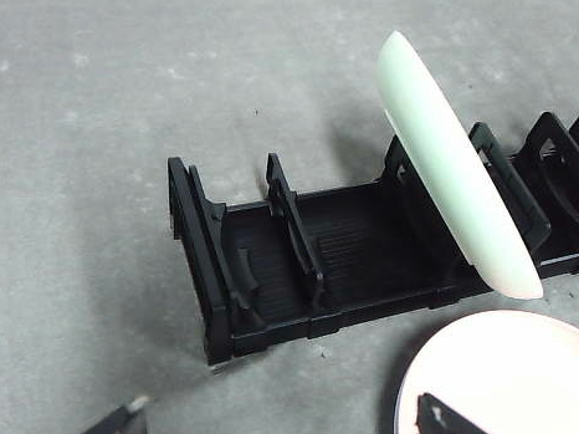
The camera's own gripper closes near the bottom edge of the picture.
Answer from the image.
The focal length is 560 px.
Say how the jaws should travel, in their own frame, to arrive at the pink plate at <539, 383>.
18.5 centimeters to the right / 14.5 centimeters down / 25.4 centimeters forward

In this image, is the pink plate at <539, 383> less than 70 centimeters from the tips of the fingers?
Yes

